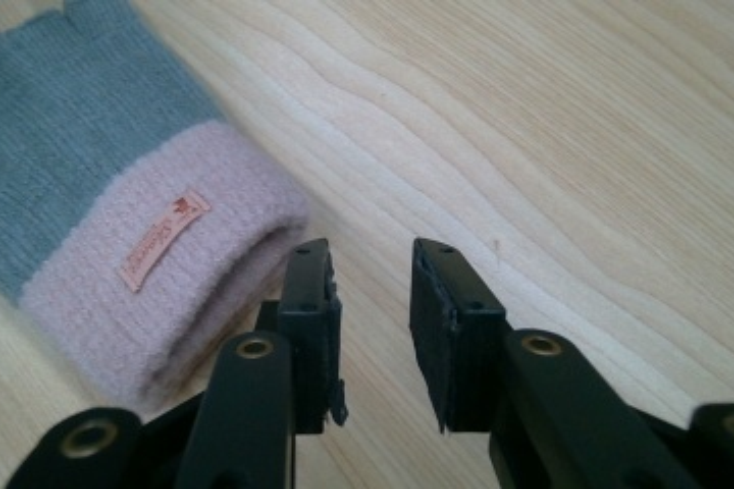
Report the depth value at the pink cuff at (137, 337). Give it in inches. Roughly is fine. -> I'd estimate 5 in.
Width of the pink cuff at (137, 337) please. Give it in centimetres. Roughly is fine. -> Probably around 5 cm.
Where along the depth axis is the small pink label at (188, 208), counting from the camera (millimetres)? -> That's 125 mm.
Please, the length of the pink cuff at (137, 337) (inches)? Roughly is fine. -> It's 3 in long.
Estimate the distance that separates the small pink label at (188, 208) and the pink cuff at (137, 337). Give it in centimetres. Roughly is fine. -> About 4 cm, straight-line.
